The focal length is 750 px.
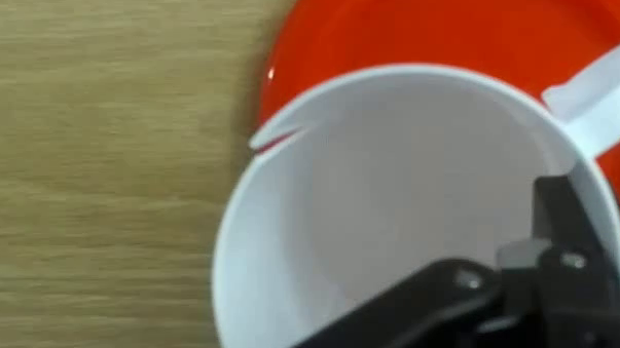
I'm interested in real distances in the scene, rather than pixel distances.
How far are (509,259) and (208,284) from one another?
134 mm

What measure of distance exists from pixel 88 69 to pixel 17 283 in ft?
0.235

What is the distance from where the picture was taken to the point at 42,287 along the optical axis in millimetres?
259

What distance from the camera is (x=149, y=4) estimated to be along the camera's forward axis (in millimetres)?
248

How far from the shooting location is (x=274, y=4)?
243 millimetres

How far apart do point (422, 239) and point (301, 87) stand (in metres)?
0.065

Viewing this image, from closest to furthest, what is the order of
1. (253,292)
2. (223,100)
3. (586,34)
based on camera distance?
(253,292)
(586,34)
(223,100)

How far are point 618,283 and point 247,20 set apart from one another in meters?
0.158

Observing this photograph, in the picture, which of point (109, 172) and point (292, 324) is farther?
point (109, 172)

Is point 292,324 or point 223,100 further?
point 223,100

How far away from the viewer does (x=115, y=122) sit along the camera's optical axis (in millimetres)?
252

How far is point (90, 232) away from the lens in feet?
0.837

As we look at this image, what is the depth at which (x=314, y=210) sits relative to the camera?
0.655 ft

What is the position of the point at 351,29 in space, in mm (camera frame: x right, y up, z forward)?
(13, 45, 234)

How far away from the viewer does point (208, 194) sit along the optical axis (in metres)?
0.249

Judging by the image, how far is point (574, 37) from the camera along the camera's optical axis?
8.95 inches

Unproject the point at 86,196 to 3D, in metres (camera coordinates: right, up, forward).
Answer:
(-0.069, -0.007, 0.255)

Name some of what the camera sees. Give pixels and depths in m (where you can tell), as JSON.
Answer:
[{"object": "apparent notch", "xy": [277, 142]}, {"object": "white cup", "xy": [392, 196], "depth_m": 0.199}]
